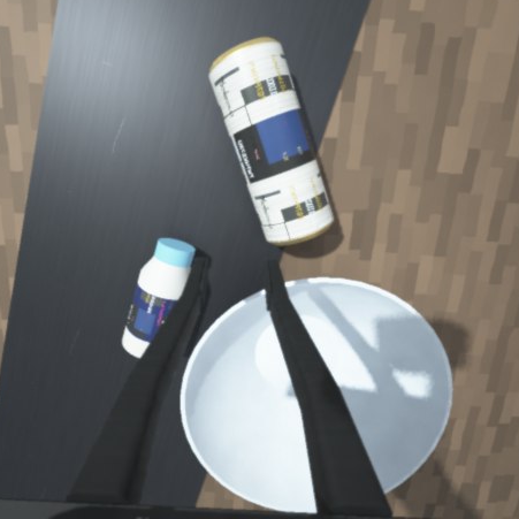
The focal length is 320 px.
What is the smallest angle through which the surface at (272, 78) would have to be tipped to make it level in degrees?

23

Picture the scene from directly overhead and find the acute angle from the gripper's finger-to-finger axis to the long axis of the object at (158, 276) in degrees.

74

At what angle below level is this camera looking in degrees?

74

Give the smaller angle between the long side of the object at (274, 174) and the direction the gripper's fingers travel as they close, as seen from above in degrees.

68

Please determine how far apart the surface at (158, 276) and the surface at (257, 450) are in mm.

172

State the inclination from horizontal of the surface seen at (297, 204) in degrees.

1

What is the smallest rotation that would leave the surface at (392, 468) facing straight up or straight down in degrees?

65

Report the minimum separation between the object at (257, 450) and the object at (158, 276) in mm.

33

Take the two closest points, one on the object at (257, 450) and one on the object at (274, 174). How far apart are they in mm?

27

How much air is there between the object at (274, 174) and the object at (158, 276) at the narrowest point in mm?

57

